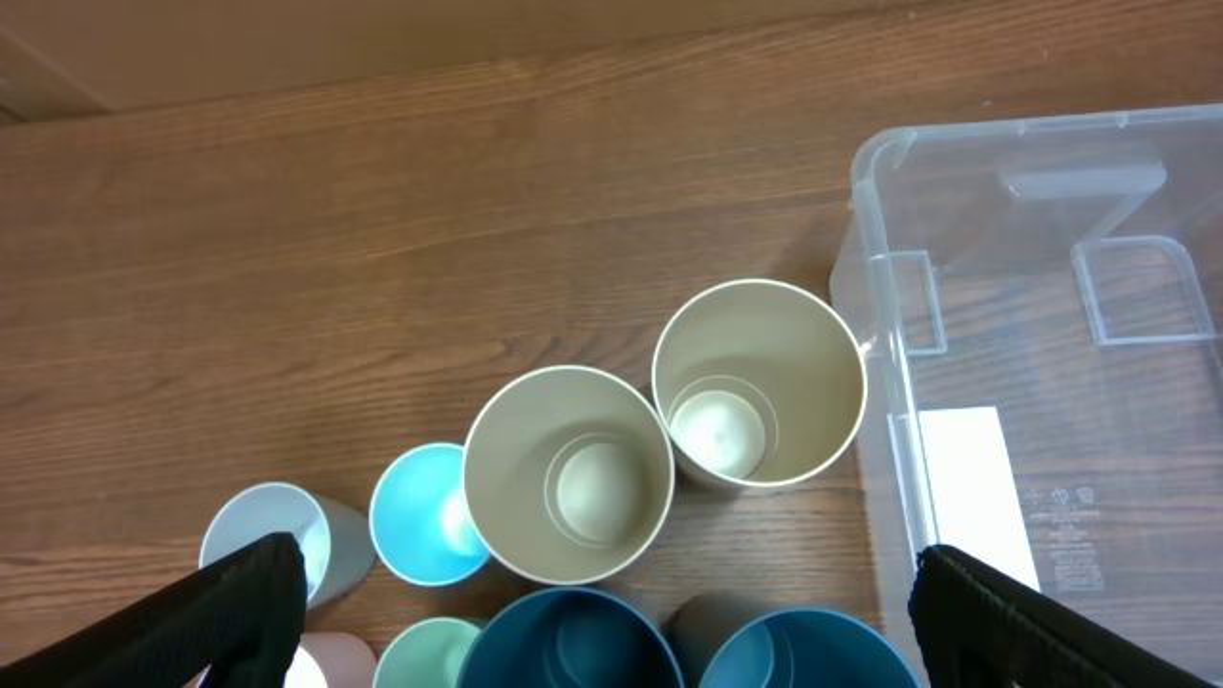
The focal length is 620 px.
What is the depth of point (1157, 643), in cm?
36.8
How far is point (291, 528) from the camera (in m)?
0.376
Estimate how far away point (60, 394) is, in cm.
47.5
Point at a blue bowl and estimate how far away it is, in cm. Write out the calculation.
Position in the image: (430, 547)
Edge pixels: (406, 454), (440, 585)
Size in the image = sqrt((440 - 406)^2 + (585 - 454)^2) = 135 px
True size: about 7.6 cm
Distance from the camera = focal length * true size / size in the image = 620 * 7.6 / 135 = 34.9 cm
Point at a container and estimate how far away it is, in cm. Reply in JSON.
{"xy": [1029, 268], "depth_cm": 43.8}
